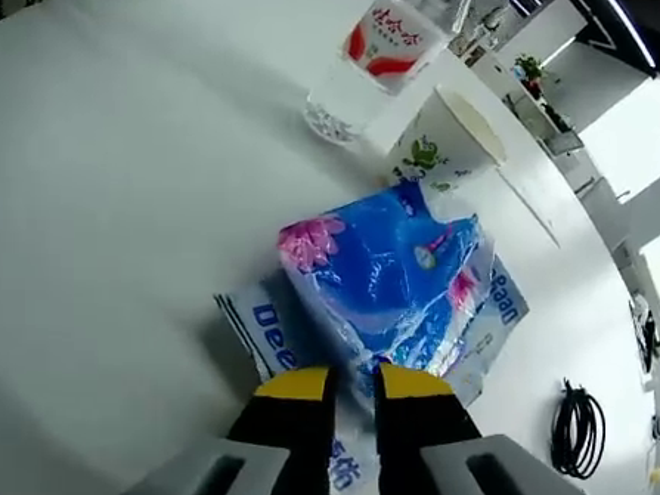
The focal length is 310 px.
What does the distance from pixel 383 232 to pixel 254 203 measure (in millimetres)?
71

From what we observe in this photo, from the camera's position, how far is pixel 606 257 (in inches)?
31.42

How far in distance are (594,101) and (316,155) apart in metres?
5.35

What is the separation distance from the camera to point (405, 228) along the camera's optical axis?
16.8 cm

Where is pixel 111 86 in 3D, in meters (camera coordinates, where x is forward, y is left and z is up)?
(0.144, 0.144, 0.099)

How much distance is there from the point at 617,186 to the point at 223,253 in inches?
153.97

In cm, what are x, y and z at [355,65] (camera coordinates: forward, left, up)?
(17.1, -1.4, 11.3)

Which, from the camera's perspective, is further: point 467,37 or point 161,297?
point 467,37

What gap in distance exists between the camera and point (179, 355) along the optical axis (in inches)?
4.47

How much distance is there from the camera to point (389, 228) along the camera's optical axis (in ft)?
0.53

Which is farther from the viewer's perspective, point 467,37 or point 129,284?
point 467,37

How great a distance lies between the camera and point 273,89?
8.73 inches

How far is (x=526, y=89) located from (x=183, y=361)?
11.688 feet

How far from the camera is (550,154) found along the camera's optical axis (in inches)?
94.60

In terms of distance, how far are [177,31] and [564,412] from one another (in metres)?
0.51

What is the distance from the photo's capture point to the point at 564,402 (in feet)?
0.73

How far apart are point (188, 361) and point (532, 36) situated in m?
6.20

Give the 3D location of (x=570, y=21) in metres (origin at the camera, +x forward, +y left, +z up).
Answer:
(3.093, -4.158, 3.943)

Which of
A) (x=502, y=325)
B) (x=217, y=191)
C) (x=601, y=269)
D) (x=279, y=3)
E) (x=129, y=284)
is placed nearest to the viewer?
(x=129, y=284)

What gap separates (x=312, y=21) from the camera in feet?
1.09

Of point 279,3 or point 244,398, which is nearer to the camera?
point 244,398

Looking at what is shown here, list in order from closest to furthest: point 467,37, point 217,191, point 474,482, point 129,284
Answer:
point 474,482, point 129,284, point 217,191, point 467,37

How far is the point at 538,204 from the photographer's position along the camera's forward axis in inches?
18.46
